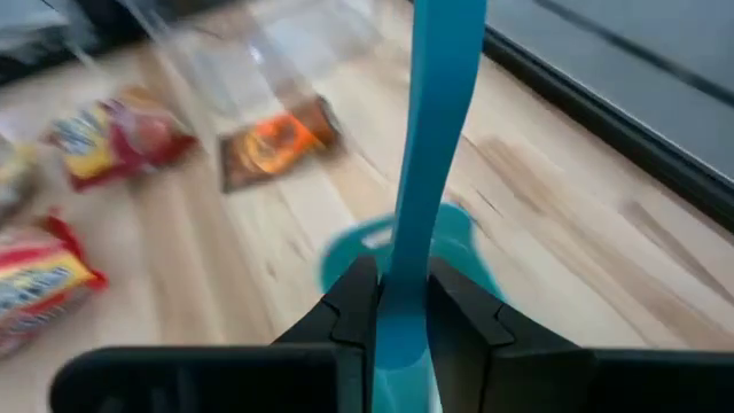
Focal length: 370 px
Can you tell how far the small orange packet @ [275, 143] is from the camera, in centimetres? 36.7 cm
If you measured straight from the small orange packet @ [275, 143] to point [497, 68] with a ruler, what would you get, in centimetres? 25.2 cm
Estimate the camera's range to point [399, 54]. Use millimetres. 440 mm
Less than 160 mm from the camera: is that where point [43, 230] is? no
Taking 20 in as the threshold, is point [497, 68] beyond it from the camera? no
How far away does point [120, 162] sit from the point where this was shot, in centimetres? 34.6 cm
